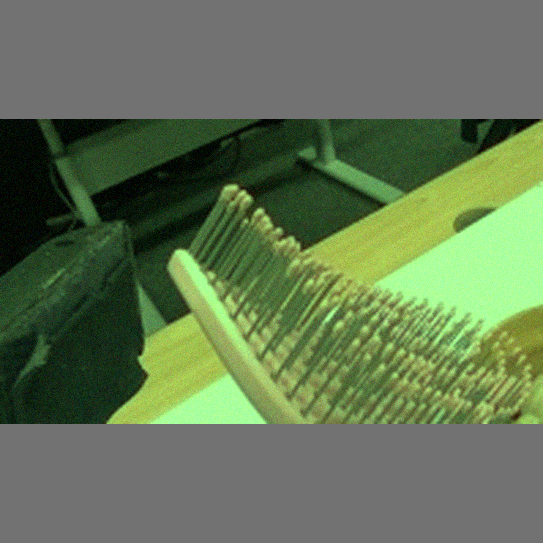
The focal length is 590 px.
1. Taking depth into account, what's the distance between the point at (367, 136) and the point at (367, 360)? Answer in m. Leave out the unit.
1.99
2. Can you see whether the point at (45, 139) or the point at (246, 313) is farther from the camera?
point at (45, 139)
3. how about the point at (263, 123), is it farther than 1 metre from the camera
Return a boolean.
true
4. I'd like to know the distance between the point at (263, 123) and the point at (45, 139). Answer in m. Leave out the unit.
0.98
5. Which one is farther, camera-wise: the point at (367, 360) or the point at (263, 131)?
point at (263, 131)
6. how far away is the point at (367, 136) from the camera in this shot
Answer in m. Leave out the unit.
2.04
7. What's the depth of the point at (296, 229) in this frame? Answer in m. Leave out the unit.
1.67
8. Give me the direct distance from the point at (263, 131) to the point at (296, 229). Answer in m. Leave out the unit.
0.73
